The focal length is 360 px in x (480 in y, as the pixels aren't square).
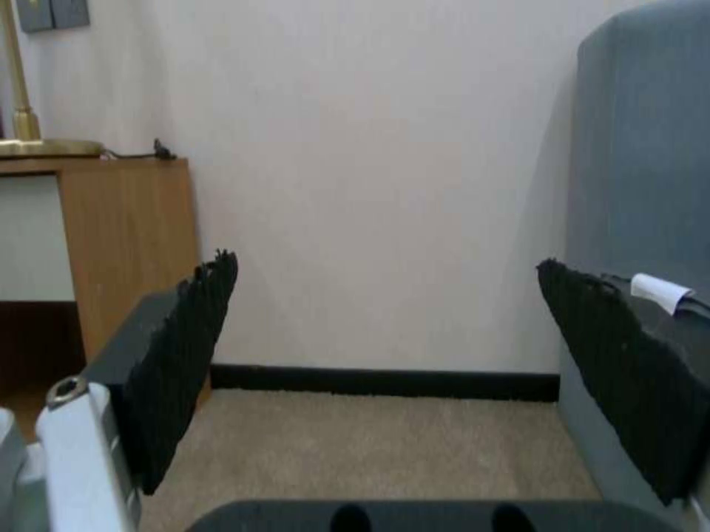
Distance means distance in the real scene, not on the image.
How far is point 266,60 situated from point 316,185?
0.23m

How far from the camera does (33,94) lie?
879 millimetres

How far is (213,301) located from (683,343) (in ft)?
0.37

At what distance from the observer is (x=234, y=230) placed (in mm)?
854

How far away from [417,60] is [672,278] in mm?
523

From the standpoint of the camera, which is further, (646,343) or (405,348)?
(405,348)

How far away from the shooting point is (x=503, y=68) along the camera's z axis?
71.2cm

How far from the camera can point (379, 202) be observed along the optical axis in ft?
2.60

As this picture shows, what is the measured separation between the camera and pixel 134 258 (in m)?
0.66

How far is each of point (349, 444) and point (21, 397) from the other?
0.70 m

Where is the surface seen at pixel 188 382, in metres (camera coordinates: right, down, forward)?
(-0.039, 0.020, 0.083)

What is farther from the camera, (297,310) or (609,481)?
(297,310)

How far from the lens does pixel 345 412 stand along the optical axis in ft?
2.62

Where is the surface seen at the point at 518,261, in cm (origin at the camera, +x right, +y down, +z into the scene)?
(34.8, -0.7, 76.5)

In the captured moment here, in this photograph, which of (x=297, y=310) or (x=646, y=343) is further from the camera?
(x=297, y=310)

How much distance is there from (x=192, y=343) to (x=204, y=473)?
681mm

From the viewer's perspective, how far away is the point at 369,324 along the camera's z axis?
2.747 feet

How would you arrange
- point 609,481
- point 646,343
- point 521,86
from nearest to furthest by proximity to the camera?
point 646,343
point 609,481
point 521,86

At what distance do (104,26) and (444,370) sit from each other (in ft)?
3.26

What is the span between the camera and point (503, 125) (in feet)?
2.39

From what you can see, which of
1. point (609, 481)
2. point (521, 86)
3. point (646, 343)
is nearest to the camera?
point (646, 343)

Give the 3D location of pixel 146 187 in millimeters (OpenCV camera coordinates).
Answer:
(-403, -114, 693)

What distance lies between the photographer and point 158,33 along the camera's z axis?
32.12 inches
